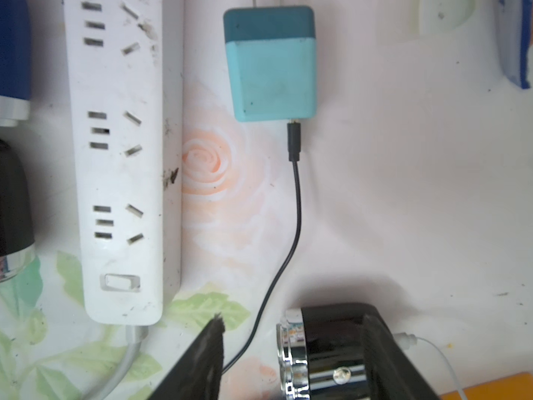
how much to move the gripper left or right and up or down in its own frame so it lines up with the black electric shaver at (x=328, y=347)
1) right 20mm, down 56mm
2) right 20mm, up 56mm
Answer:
1
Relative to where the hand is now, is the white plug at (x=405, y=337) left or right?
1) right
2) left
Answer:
1
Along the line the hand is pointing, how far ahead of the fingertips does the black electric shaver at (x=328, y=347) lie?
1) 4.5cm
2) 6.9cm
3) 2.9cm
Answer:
3
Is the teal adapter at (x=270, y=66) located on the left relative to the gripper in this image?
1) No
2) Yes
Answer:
2
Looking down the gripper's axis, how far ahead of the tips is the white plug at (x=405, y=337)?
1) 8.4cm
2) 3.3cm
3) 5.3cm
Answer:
3
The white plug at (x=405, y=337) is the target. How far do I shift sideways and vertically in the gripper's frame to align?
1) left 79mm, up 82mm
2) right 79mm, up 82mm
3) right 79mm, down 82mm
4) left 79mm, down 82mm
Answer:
3
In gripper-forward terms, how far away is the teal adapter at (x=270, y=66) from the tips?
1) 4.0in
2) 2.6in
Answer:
2
